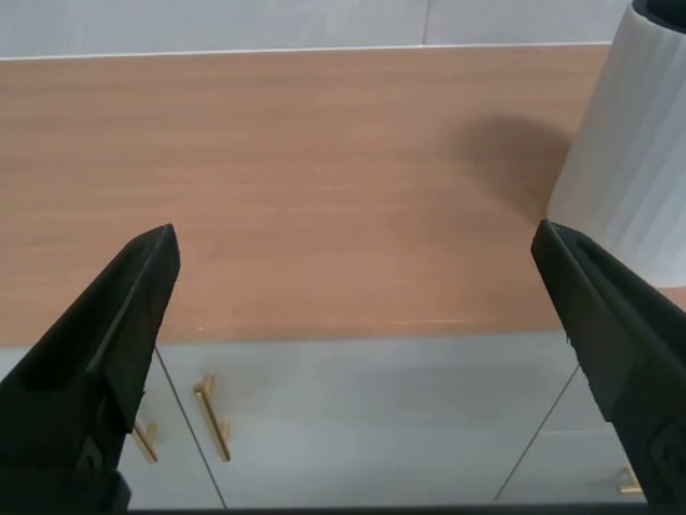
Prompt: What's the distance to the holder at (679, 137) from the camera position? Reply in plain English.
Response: The range from the camera to the holder at (679, 137) is 35.2cm.

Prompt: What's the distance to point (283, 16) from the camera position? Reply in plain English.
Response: The range from the camera to point (283, 16) is 80.1cm.

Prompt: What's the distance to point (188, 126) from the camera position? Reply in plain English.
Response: The range from the camera to point (188, 126) is 63.1cm.

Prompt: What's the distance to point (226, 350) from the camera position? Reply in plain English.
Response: The range from the camera to point (226, 350) is 38.8cm.

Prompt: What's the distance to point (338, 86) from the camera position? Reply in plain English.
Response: The range from the camera to point (338, 86) is 72.9cm.

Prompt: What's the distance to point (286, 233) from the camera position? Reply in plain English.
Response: The range from the camera to point (286, 233) is 47.4cm.

